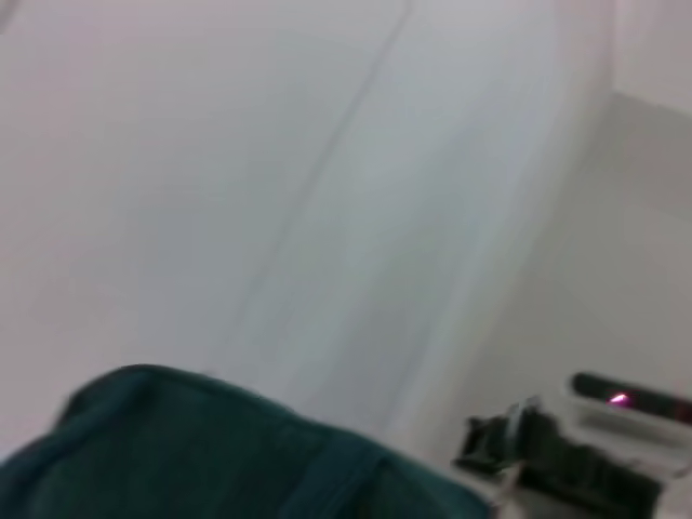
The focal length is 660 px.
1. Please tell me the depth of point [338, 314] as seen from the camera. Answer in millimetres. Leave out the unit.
875
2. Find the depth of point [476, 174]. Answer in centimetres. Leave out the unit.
106.8
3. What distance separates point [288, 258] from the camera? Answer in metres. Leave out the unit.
0.724
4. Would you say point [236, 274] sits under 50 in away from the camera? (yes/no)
Yes.
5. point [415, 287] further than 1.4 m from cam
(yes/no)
No.
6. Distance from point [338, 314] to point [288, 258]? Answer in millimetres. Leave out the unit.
176
